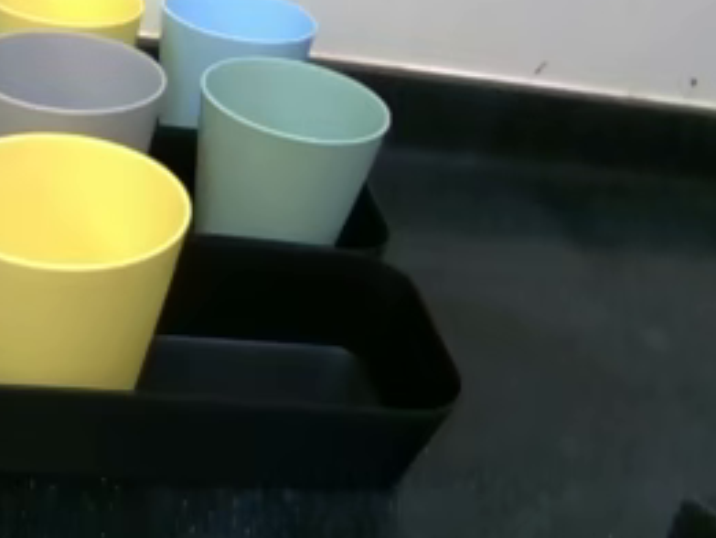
Do you see a pale green cup anywhere? Yes
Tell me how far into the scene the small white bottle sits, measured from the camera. There isn't a small white bottle in this view.
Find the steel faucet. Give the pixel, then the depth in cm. I can't see the steel faucet here.
Locate a black tray and estimate the distance from the camera (cm). (292, 418), 27.4 cm
Where in the image do you see the grey cup, and how far from the camera (in cm)? (64, 89), 34.6 cm
